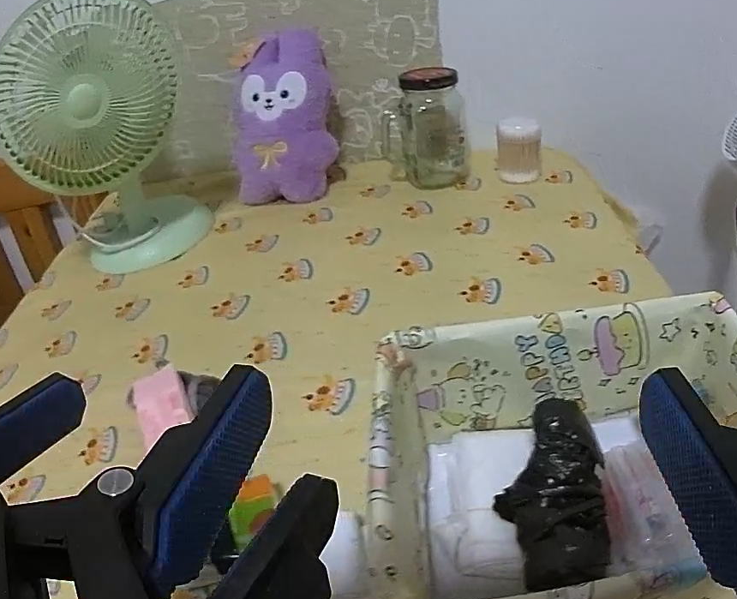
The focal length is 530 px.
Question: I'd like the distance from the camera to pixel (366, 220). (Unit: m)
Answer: about 0.588 m

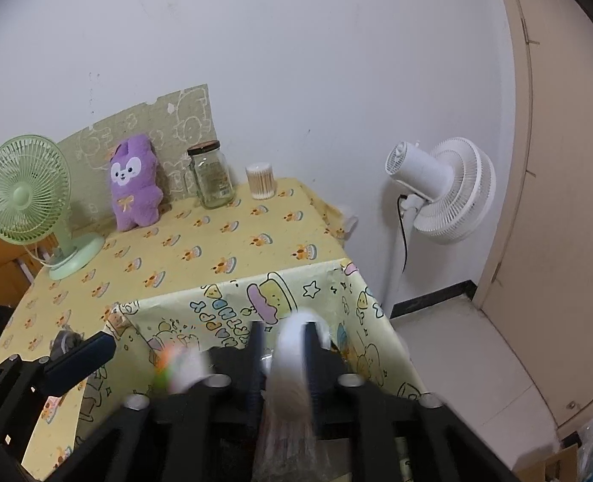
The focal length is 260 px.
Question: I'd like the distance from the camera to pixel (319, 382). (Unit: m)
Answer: about 0.076 m

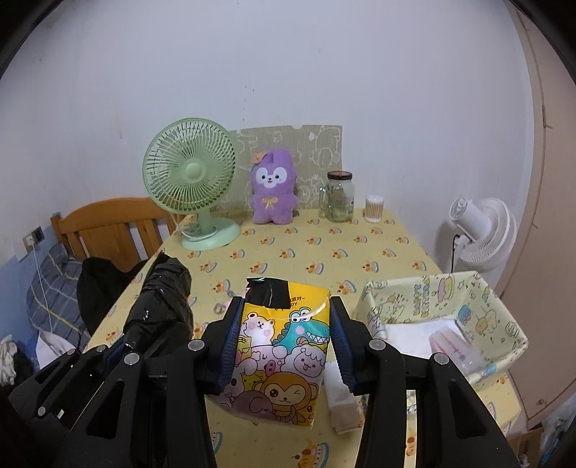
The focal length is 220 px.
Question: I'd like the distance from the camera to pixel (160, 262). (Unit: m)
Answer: about 0.140 m

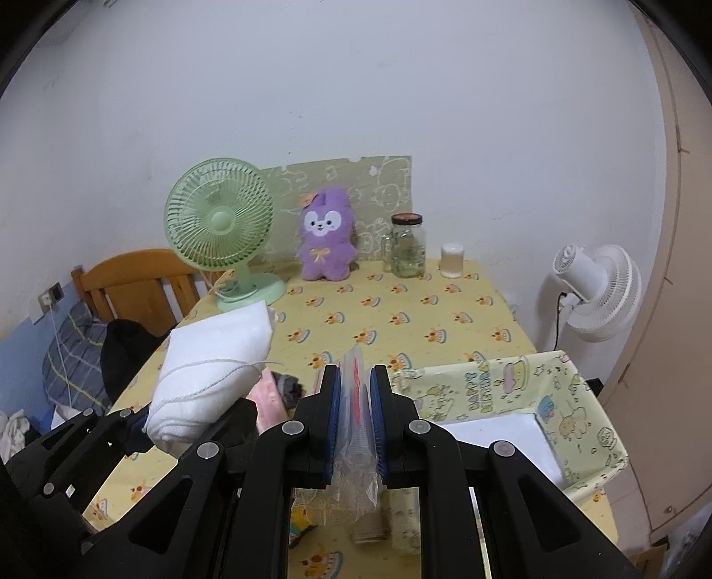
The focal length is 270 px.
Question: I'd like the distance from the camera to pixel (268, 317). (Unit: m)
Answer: about 0.142 m

